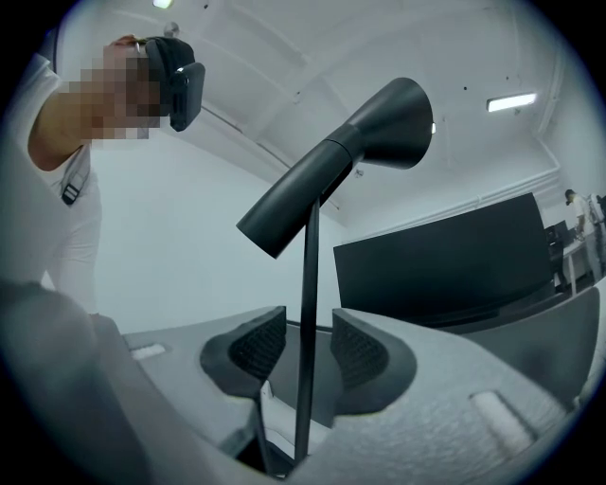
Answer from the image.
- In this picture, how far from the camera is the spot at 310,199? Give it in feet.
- 0.4 ft
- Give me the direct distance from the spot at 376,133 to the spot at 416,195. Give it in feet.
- 11.1 ft
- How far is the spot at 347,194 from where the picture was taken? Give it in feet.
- 11.5 ft
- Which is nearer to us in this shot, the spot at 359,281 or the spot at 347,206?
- the spot at 359,281
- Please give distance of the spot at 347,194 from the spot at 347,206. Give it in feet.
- 1.0 ft
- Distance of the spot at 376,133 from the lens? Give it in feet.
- 0.4 ft
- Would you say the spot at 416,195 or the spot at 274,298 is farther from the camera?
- the spot at 416,195
